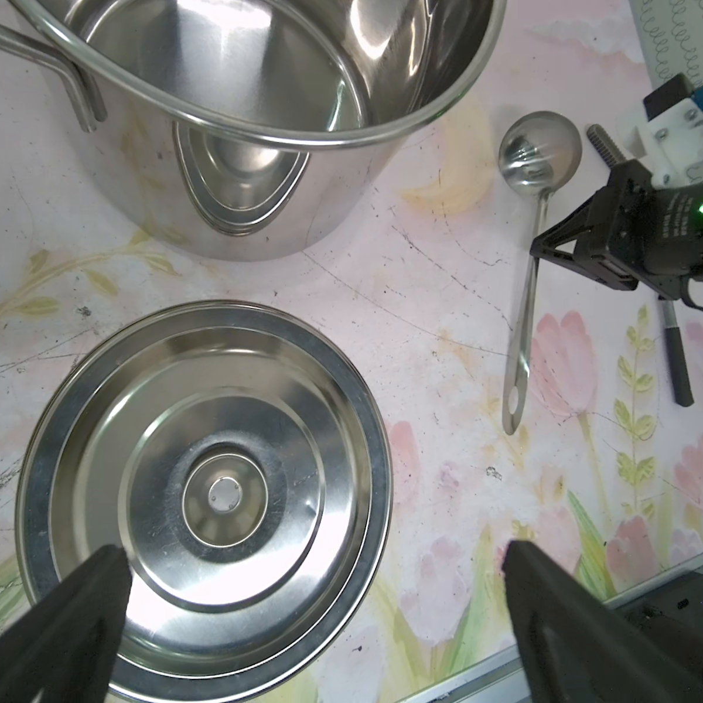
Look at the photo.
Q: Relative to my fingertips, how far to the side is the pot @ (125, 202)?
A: Around 13.0 centimetres to the left.
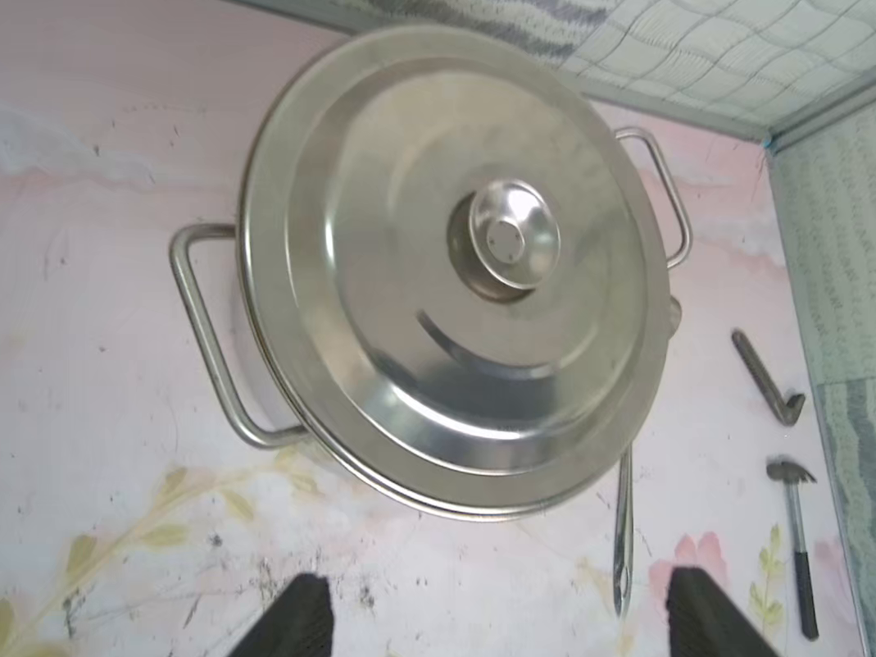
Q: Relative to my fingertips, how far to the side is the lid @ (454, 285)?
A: Around 2.2 centimetres to the left.
